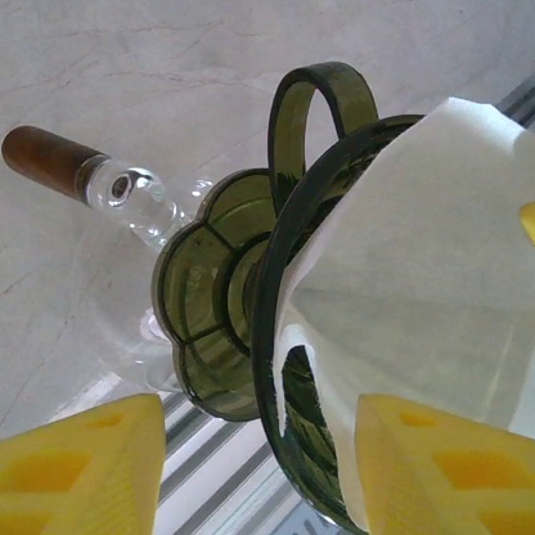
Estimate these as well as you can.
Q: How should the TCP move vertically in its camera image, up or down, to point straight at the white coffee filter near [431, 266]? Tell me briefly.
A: The answer is up.
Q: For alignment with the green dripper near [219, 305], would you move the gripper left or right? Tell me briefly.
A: I'd say left.
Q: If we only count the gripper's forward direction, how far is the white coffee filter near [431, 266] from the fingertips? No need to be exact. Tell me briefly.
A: Roughly 33 mm.
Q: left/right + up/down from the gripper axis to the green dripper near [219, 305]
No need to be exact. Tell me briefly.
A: Go 14 mm to the left and 30 mm down.
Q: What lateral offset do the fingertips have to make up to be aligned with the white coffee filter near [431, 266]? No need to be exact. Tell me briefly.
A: Looks like 40 mm to the right.
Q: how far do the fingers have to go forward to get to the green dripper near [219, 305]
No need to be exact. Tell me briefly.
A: That'd be 81 mm.
